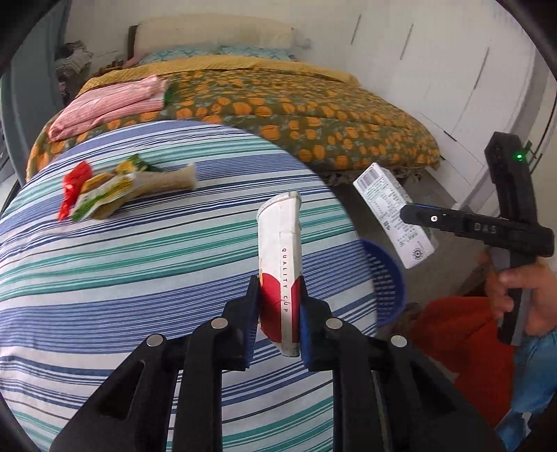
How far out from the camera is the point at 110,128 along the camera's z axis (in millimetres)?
350

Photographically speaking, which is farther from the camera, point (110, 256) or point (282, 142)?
point (282, 142)

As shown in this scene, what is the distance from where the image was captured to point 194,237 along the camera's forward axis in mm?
220

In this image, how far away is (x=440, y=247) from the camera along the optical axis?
104.1cm

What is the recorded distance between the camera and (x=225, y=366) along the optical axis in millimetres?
64

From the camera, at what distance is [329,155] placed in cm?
58.9

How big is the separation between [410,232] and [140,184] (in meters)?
0.297

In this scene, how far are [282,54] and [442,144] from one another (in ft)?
5.775

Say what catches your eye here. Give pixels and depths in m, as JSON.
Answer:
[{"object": "carton", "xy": [390, 208], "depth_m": 0.212}, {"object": "flattened white-and-red paper cup", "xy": [280, 256], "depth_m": 0.104}, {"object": "orange-patterned quilt", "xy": [296, 114], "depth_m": 0.555}, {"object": "striped table", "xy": [104, 295], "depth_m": 0.151}, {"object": "basket", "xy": [387, 275], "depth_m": 0.559}]

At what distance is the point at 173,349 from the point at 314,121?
651 millimetres

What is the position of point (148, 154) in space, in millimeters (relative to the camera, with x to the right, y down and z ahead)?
(-228, -136, 304)

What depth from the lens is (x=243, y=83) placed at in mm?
667

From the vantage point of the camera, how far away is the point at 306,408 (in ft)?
0.423

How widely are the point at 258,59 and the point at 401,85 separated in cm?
142.9

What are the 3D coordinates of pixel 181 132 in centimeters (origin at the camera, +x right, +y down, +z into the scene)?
(-19.7, -20.3, 36.7)

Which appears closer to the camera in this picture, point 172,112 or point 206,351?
point 206,351

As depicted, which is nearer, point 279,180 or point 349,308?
point 349,308

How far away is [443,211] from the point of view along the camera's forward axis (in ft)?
0.490
